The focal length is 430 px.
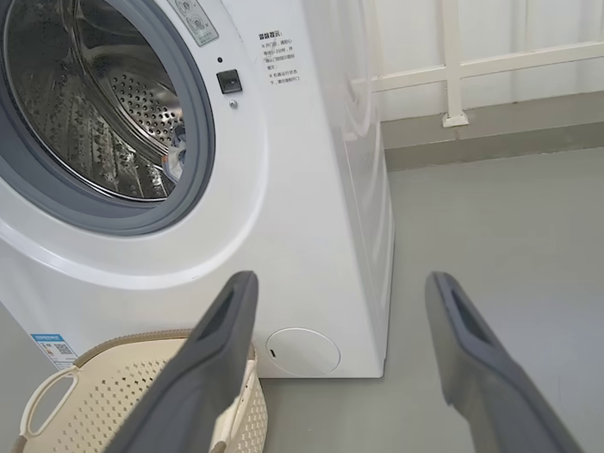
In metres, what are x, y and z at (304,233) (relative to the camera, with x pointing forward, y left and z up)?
(0.480, -0.005, -0.009)

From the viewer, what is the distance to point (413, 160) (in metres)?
1.190

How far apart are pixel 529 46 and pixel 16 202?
3.753 ft

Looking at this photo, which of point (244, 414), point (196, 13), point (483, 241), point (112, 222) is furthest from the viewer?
point (483, 241)

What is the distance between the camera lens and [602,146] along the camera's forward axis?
1086 mm

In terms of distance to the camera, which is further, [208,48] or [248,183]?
[248,183]

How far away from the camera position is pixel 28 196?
1.837ft

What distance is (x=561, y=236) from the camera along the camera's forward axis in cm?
80.4

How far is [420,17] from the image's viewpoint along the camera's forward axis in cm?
102.3

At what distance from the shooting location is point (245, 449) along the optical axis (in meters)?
0.483

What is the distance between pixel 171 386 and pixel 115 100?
2.709 feet

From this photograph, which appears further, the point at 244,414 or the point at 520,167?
the point at 520,167

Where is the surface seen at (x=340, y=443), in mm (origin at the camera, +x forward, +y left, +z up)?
(549, -52, -280)

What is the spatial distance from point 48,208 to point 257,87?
1.115ft

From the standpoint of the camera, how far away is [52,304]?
652 mm

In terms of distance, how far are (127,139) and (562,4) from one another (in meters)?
1.056

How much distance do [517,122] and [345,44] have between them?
833 millimetres

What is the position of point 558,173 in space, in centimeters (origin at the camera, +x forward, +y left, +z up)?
(101.8, -64.5, 13.2)

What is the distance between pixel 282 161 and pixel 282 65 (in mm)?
96

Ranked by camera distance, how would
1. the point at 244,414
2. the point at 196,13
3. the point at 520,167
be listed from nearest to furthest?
the point at 196,13 < the point at 244,414 < the point at 520,167

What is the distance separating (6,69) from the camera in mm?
536

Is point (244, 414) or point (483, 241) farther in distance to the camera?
point (483, 241)

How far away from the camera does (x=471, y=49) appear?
1064 millimetres
